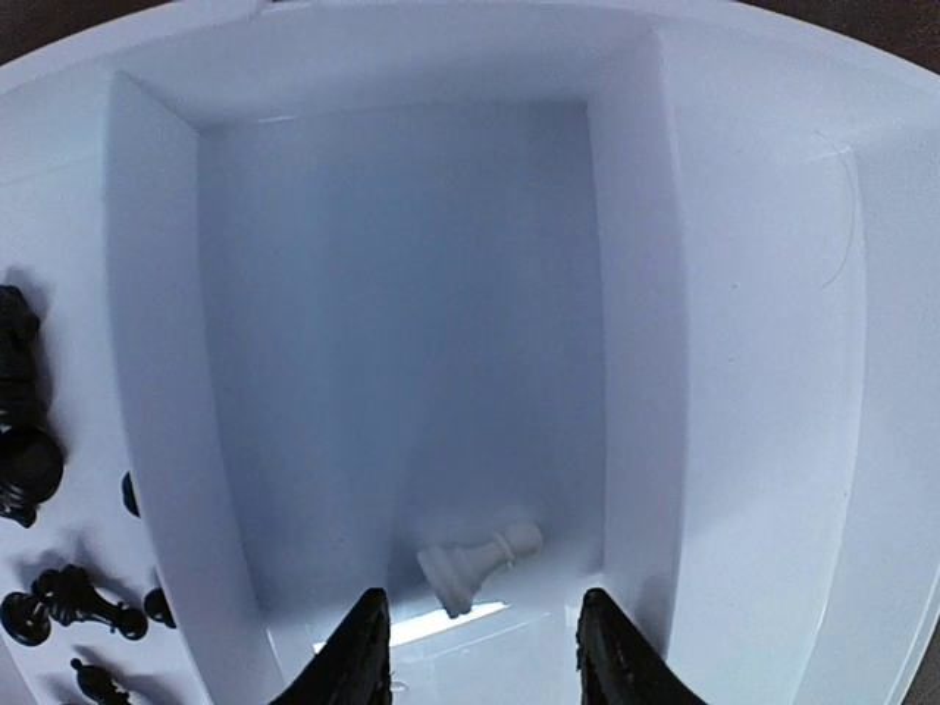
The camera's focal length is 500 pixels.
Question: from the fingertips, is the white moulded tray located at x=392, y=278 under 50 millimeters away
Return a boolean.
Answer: false

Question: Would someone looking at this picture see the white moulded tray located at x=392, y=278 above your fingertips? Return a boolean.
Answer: True.

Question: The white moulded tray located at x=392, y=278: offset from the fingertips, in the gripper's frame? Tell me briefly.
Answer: It's 17 millimeters left, 63 millimeters up and 25 millimeters forward.

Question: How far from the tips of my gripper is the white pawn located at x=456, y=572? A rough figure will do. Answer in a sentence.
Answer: Measured from the fingertips, the white pawn located at x=456, y=572 is 1 centimeter away.

